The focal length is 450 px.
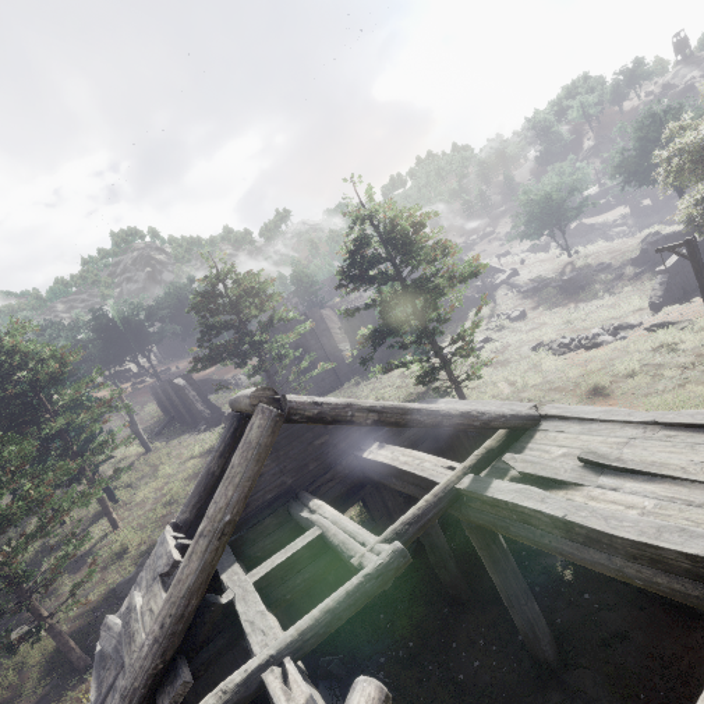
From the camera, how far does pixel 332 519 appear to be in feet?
29.1

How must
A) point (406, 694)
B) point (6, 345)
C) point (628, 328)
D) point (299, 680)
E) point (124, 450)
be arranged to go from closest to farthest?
point (299, 680), point (406, 694), point (6, 345), point (628, 328), point (124, 450)

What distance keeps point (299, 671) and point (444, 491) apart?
3528 mm

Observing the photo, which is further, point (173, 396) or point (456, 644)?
point (173, 396)

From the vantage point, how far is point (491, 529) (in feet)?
24.0

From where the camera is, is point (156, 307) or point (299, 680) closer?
point (299, 680)

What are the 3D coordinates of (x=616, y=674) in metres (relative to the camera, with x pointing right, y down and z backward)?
(5.14, 6.26, -8.02)

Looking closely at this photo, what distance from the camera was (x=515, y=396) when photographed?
803 inches

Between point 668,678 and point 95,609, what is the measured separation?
18191 mm

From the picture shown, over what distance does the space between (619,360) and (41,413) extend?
27383mm

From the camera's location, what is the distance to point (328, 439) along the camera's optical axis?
38.6ft

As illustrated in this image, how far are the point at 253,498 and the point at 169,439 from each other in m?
28.5

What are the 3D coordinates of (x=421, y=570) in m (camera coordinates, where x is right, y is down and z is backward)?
(1.90, 5.93, -11.70)

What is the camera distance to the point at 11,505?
44.6 feet

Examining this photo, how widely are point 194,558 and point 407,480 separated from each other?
489cm

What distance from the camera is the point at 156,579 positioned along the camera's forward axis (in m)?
7.78

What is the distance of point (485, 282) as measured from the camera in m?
43.8

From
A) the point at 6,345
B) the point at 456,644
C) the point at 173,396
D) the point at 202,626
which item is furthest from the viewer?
the point at 173,396

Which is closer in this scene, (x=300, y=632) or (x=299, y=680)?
(x=299, y=680)

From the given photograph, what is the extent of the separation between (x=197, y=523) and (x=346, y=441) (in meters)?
4.03

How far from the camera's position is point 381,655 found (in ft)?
34.3

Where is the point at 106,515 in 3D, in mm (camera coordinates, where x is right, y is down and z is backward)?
(-12508, 8444, -23707)

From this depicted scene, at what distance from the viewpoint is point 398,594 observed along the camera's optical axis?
11830mm
